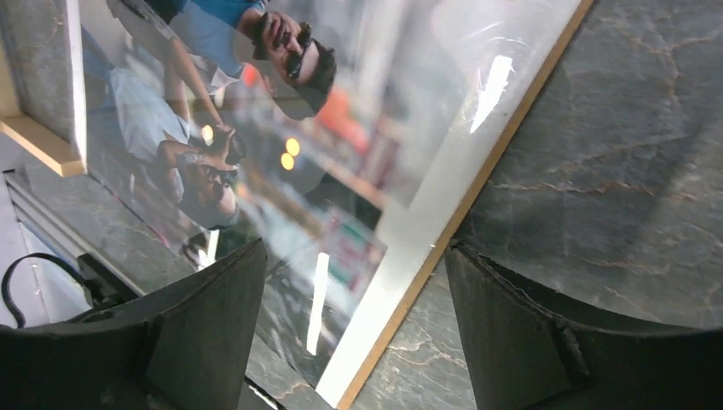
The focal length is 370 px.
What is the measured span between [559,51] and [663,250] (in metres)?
0.069

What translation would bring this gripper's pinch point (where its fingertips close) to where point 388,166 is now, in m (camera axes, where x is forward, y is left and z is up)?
(0.004, -0.014, 0.033)

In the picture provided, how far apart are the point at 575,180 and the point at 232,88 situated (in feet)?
0.535

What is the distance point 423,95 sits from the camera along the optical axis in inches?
5.34

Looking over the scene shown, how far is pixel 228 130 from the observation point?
20.3 cm

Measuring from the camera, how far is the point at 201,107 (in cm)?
21.0

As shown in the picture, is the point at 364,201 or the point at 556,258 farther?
the point at 364,201

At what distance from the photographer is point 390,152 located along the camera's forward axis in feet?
0.494

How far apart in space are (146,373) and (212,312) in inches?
1.12

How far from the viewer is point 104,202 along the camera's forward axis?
1.110ft

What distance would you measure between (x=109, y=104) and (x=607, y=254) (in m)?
0.320

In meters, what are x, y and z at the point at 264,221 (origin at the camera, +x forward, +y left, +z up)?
(0.210, 0.054, -0.009)

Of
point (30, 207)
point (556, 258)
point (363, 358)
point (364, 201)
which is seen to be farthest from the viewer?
point (30, 207)

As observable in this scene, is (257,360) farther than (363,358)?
Yes

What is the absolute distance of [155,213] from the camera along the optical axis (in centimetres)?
28.4

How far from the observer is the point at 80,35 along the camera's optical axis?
263 millimetres

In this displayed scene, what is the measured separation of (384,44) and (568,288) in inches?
4.39

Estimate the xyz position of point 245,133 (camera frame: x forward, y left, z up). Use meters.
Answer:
(0.196, 0.061, 0.039)

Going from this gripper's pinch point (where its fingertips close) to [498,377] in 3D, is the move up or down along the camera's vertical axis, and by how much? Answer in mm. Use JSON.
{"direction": "down", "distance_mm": 28}

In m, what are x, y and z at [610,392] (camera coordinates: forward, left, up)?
(0.057, -0.039, -0.029)

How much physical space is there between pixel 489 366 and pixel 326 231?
4.09 inches

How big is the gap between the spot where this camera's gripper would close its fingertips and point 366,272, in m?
0.033

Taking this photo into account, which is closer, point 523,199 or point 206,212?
point 523,199

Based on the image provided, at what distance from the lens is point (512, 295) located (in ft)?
0.289

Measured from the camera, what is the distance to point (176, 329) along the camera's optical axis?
0.077 meters

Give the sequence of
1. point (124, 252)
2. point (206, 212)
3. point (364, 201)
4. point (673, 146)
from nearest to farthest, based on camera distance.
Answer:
point (673, 146) → point (364, 201) → point (206, 212) → point (124, 252)

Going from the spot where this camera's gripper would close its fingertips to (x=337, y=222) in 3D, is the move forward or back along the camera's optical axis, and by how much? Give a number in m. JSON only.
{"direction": "forward", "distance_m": 0.030}
